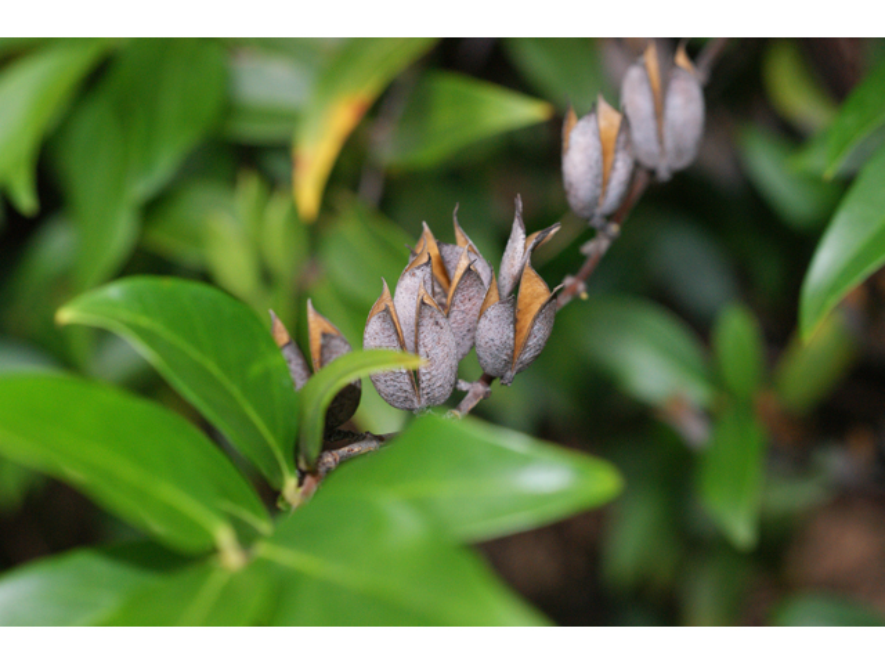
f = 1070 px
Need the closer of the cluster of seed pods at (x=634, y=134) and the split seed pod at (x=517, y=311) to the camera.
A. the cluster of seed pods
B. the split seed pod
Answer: B
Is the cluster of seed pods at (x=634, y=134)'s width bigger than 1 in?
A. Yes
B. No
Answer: B
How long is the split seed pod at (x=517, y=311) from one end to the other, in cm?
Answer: 2.0 cm.
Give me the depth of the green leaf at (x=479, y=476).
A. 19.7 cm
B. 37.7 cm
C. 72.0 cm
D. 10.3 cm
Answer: D
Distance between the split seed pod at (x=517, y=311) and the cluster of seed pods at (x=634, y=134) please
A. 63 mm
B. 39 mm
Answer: B
